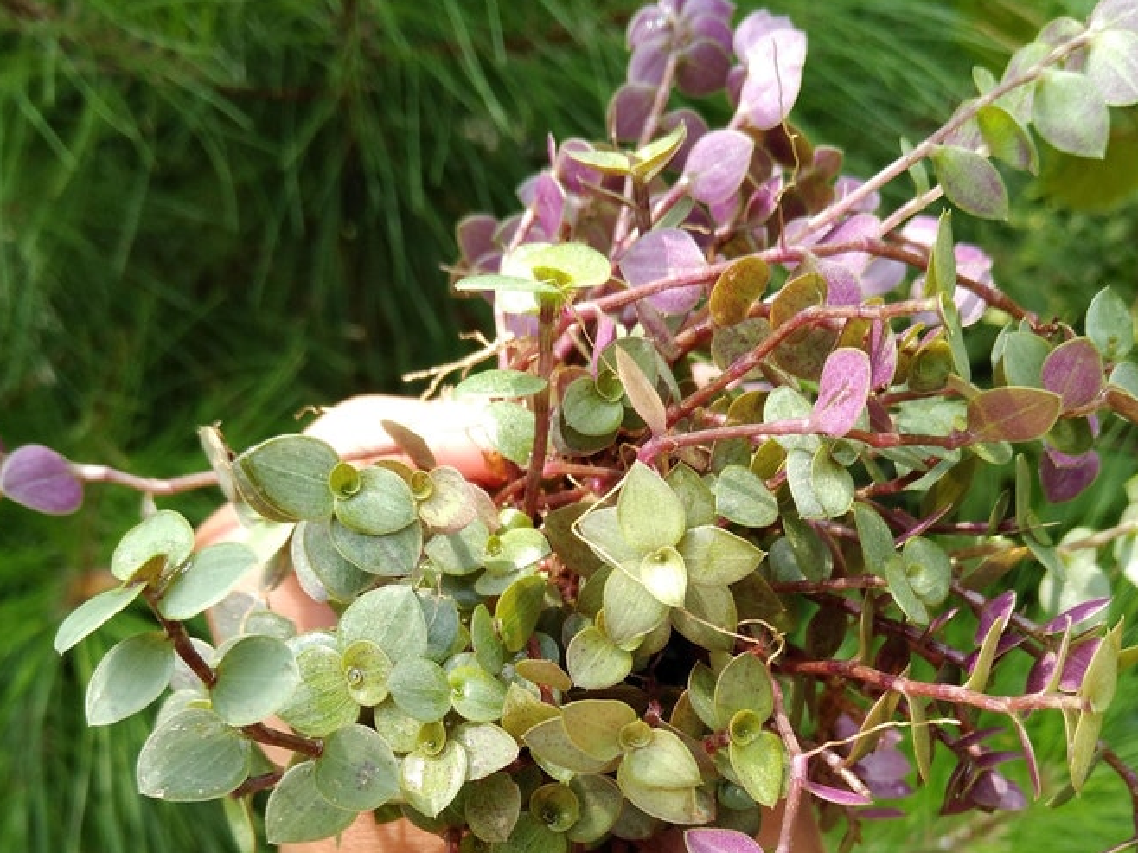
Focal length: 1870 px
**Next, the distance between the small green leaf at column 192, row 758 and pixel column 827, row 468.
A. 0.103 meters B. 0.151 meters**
A. 0.103 meters

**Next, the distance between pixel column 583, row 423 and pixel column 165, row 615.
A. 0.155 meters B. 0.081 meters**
B. 0.081 meters

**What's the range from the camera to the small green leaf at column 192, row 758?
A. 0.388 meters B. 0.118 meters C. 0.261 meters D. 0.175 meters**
C. 0.261 meters

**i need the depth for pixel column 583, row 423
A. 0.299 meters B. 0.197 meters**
A. 0.299 meters

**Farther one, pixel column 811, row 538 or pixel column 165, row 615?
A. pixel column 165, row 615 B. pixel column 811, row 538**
B. pixel column 811, row 538

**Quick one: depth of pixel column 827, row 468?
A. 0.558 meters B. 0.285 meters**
B. 0.285 meters

